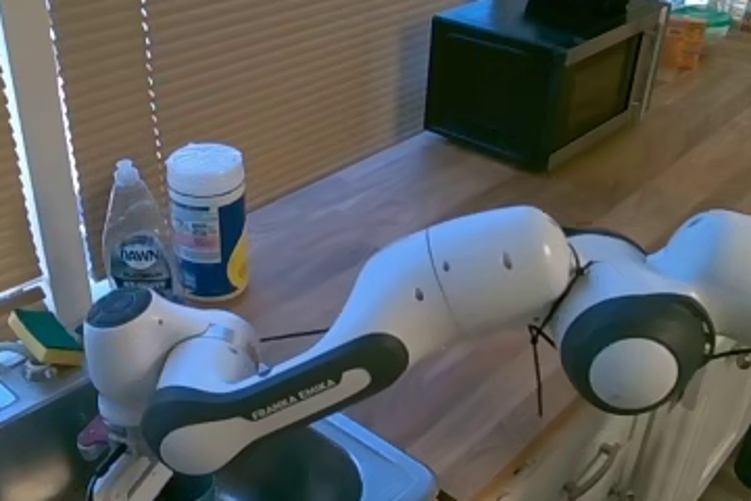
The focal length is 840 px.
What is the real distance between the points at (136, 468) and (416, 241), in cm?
39.6
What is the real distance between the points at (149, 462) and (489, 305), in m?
0.429
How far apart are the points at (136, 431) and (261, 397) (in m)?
0.199
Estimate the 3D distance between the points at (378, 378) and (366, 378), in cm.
1.1
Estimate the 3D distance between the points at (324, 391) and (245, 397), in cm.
7.1
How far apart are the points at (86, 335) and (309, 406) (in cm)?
24.3
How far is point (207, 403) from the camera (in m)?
0.759
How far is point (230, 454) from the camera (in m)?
0.778
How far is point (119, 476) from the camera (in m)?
0.886
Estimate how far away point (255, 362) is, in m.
0.859
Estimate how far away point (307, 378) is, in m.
0.742
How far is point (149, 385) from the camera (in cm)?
85.9
